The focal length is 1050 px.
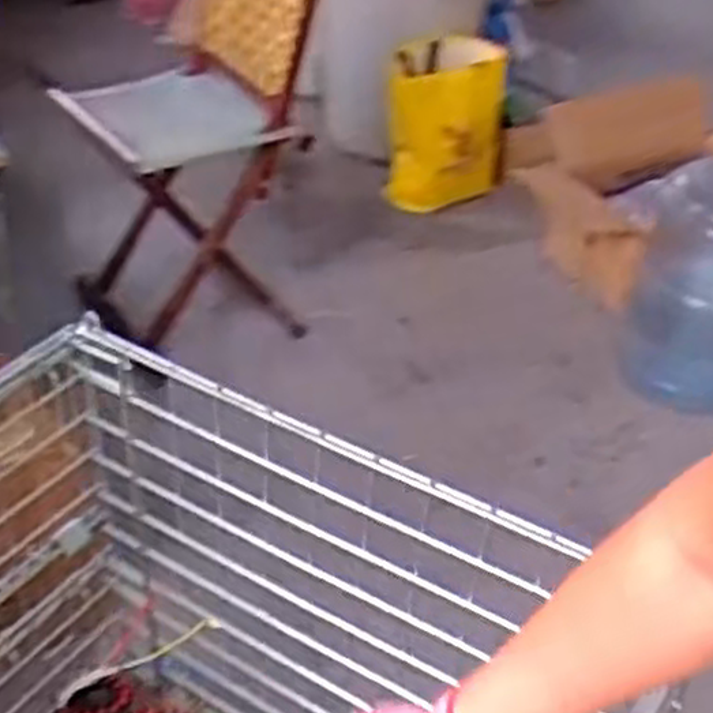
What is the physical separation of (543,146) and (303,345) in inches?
31.08

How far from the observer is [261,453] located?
872mm

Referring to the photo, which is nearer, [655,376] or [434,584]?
[434,584]

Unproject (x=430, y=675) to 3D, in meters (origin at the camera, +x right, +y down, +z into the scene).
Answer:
(0.066, 0.279, 0.897)

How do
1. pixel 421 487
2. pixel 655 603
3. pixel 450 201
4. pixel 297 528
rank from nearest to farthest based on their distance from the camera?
pixel 655 603
pixel 421 487
pixel 297 528
pixel 450 201

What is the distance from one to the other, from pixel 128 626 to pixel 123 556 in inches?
4.19

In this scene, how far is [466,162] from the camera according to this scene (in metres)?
2.283

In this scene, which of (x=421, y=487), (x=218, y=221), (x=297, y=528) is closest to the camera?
(x=421, y=487)

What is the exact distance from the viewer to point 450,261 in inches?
85.36

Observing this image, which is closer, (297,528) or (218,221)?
(297,528)

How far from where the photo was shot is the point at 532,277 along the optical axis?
84.60 inches

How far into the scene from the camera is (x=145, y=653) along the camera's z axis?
1.143 m

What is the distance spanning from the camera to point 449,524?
801mm

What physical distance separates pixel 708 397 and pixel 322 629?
1.080 metres

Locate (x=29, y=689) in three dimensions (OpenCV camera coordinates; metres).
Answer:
(-0.350, 0.353, 1.064)

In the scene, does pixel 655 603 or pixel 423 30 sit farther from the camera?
pixel 423 30

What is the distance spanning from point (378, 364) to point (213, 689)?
869mm

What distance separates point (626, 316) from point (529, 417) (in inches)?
13.14

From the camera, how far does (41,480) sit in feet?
3.219

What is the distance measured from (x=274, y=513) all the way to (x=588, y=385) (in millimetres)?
1105

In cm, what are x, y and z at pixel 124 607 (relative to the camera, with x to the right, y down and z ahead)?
(-25.8, 27.8, 112.9)

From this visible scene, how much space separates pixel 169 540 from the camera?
1016 mm

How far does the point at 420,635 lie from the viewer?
87.6 cm
